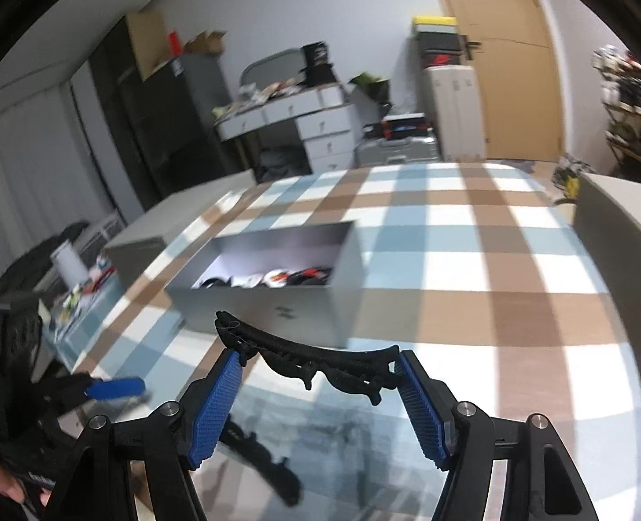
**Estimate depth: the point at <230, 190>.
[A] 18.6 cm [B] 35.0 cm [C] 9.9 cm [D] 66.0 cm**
D

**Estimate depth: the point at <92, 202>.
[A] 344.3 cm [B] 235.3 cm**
B

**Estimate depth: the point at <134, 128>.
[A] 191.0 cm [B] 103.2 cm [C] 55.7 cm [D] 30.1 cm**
A

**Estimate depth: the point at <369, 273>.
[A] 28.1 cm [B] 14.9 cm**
A

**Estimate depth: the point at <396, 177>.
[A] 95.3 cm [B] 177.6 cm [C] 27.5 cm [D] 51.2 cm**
D

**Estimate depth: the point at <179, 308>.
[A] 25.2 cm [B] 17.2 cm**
A

